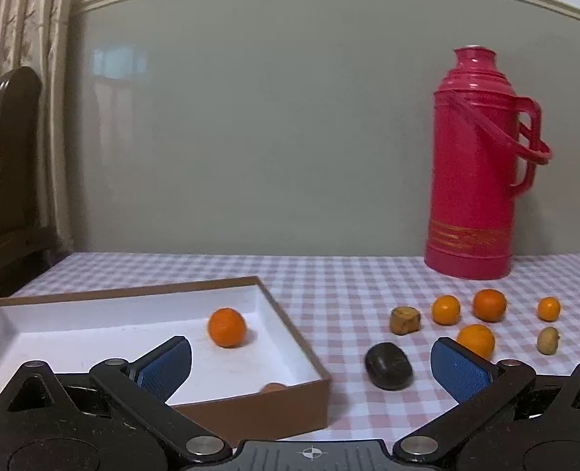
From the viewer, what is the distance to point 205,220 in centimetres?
67.9

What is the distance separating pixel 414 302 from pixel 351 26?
0.486 meters

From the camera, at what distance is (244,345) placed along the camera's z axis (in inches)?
13.61

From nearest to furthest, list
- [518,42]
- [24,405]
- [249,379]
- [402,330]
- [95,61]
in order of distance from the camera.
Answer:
[24,405]
[249,379]
[402,330]
[518,42]
[95,61]

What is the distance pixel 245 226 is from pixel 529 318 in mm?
498

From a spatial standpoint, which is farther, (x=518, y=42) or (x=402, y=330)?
(x=518, y=42)

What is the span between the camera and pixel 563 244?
620 mm

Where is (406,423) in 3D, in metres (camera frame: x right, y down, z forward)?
(0.083, 0.137, 0.231)

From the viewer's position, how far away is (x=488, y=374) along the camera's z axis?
0.291ft

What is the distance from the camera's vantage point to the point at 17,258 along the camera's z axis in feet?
1.680

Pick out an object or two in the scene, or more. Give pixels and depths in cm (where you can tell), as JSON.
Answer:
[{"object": "carrot stub", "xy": [274, 387]}, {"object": "brown box", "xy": [127, 295], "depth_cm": 36.9}]

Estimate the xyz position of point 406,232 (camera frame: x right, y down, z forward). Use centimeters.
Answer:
(21.5, -0.7, 65.1)

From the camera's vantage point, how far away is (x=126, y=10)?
1.950 feet

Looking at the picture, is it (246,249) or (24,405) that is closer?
(24,405)

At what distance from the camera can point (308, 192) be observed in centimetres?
65.1

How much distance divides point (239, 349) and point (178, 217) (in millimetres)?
408

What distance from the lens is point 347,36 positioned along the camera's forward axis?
0.580 meters

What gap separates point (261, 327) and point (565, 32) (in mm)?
825
